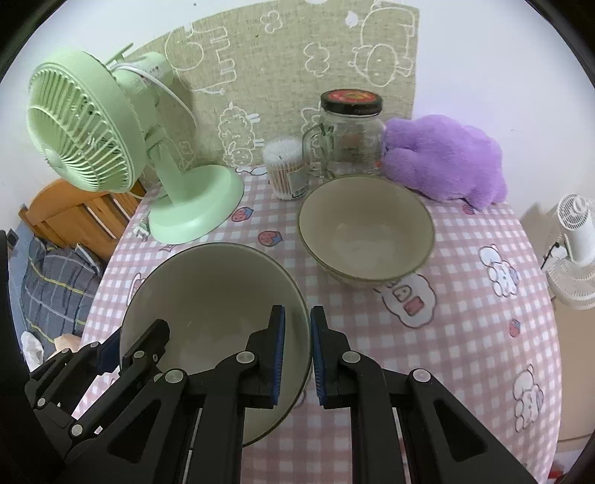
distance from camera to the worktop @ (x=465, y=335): 0.181 m
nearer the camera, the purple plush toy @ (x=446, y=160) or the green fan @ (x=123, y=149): the green fan
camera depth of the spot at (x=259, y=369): 0.075 m
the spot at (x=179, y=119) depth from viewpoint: 0.307 m
